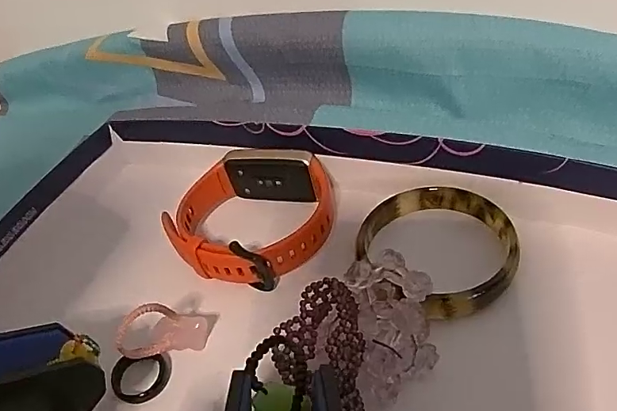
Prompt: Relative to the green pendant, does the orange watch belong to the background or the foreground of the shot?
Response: the background

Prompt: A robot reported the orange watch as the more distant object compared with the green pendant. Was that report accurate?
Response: yes

